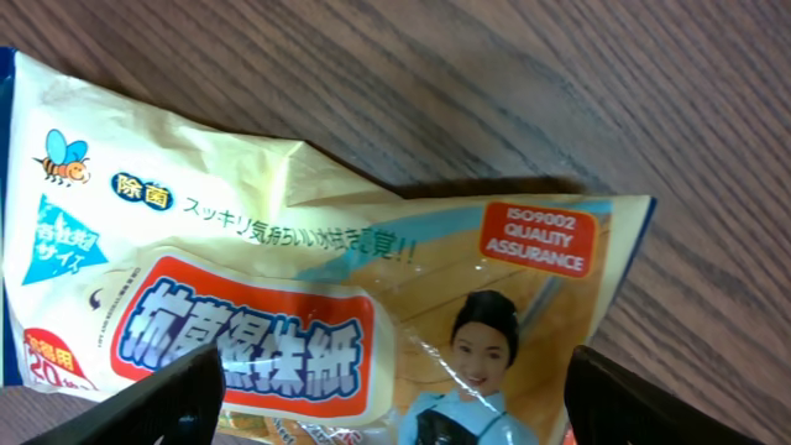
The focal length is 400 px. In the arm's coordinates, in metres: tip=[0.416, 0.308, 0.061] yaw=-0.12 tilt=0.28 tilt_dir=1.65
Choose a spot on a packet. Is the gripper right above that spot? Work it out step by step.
Packet: pixel (397, 313)
Spot straight below the gripper: (394, 342)
Offset right in the picture ≈ 0.001 m
Offset up in the picture ≈ 0.007 m
Picture right, in the arm's axes = (cos(yaw), sin(yaw)) = (cos(-0.12), sin(-0.12)) = (0.993, -0.120)
Picture up, in the arm's axes = (-sin(yaw), cos(yaw)) = (0.120, 0.993)
Move = offset right · picture right + offset up · picture up = 0.001 · (0.993, -0.120) + 0.007 · (0.120, 0.993) = (0.002, 0.007) m
New position = tip + move = (0.416, 0.308) + (0.002, 0.007) = (0.418, 0.315) m
Length of the move = √(0.002² + 0.007²) = 0.007 m
Lined up (within 0.02 m)? 0.007 < 0.02, so yes
